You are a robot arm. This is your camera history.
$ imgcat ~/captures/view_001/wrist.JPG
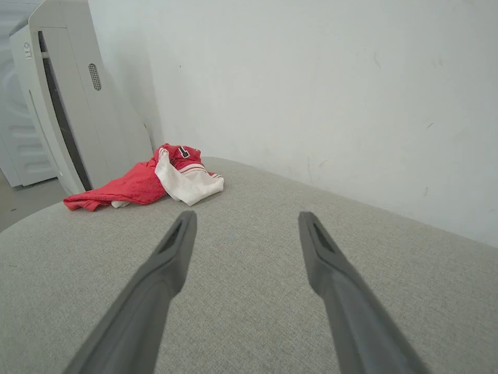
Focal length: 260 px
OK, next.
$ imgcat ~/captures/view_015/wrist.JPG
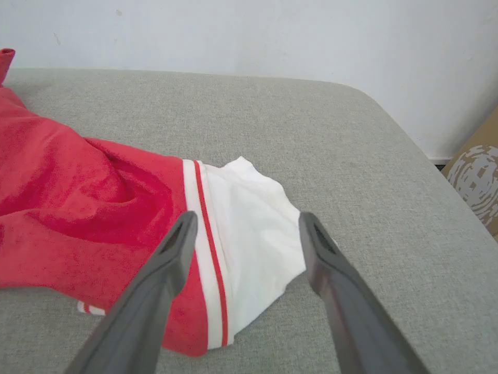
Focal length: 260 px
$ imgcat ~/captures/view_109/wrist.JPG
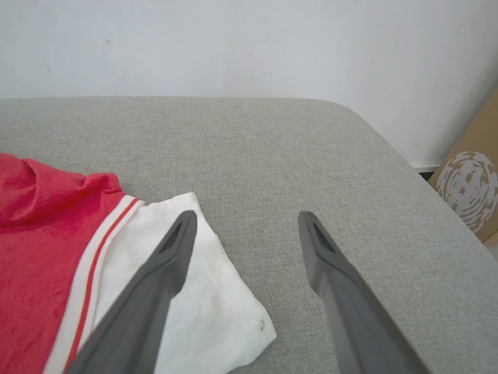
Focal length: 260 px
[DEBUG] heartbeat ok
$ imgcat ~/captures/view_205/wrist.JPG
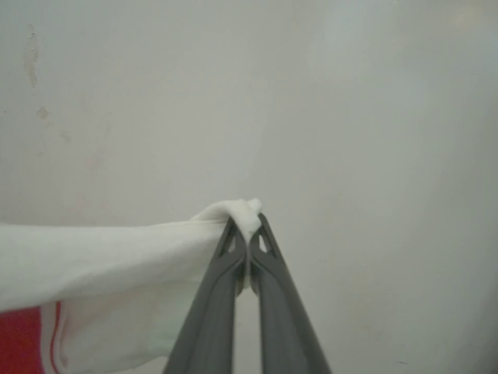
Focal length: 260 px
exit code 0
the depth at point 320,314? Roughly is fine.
446 mm
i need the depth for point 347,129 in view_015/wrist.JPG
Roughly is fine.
332 mm
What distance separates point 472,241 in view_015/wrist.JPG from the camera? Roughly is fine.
232 mm
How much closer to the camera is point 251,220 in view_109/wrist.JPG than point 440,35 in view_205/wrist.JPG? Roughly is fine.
185 mm
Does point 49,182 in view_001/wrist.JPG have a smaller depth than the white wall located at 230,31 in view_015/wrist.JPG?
no
